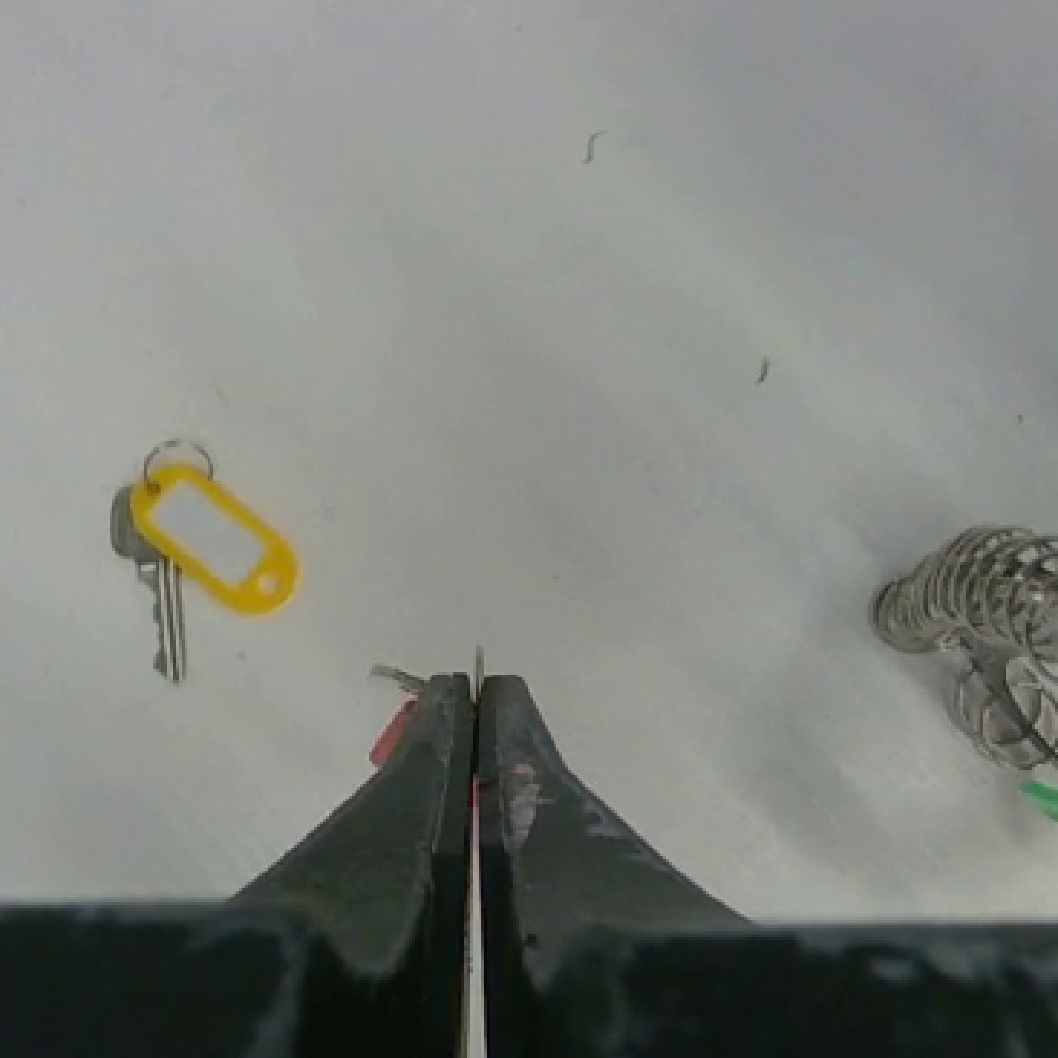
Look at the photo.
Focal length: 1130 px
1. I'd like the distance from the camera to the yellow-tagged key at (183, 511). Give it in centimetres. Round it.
Approximately 29cm
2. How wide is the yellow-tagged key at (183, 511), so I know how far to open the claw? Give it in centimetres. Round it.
Approximately 2cm
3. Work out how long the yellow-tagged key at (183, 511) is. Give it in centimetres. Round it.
Approximately 5cm
